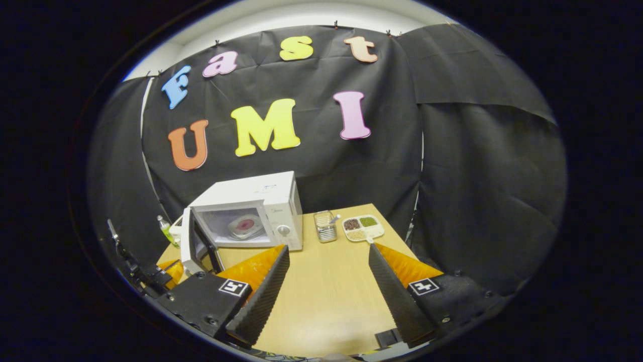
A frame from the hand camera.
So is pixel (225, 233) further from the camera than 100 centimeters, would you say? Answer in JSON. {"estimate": false}
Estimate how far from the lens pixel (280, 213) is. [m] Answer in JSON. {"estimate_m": 0.48}
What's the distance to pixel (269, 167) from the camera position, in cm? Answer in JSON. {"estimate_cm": 86}
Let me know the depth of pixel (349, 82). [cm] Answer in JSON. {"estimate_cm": 74}
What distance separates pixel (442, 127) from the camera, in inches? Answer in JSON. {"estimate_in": 26}
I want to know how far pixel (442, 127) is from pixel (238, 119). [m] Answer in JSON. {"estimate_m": 1.15}
